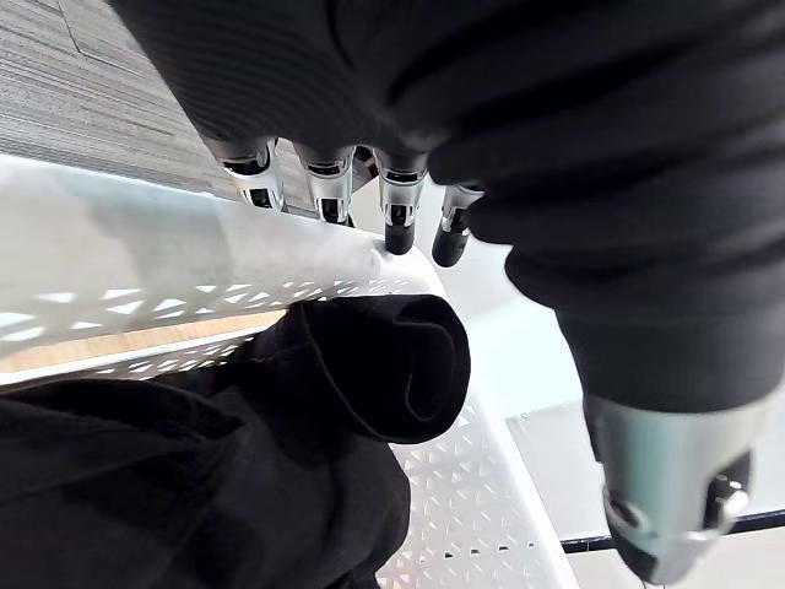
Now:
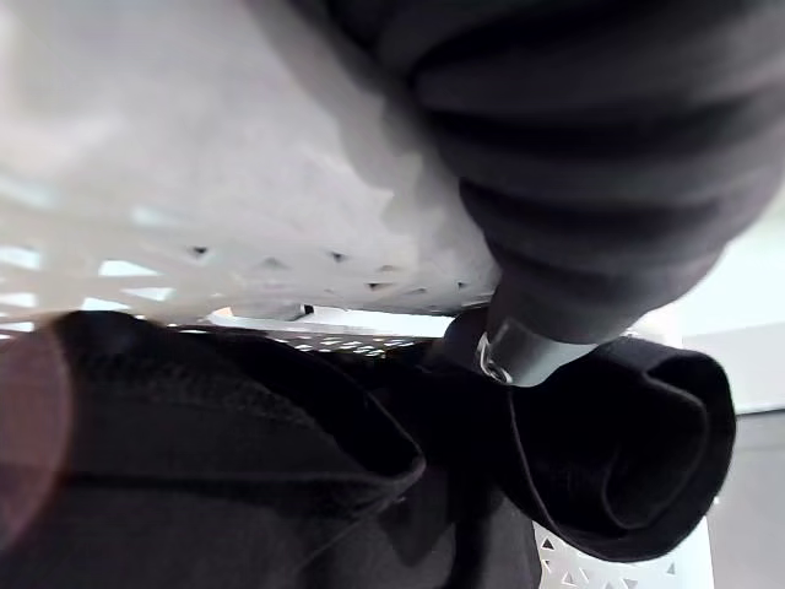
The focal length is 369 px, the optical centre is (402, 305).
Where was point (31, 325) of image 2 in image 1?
out of view
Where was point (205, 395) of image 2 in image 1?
on the gripper
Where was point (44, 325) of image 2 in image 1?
out of view
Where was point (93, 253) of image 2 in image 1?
out of view
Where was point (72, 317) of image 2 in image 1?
out of view
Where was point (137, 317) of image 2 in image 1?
out of view
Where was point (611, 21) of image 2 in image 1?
on the gripper
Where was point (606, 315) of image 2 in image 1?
on the gripper
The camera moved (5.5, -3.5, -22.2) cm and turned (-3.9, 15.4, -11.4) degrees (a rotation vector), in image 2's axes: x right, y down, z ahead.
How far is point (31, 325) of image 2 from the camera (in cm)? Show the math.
In image 1: out of view, so can't triangulate
Depth by eye ≈ 7.0 cm
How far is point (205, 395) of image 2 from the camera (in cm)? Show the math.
In image 1: it moves with the camera, so can't triangulate
Depth by eye ≈ 7.1 cm
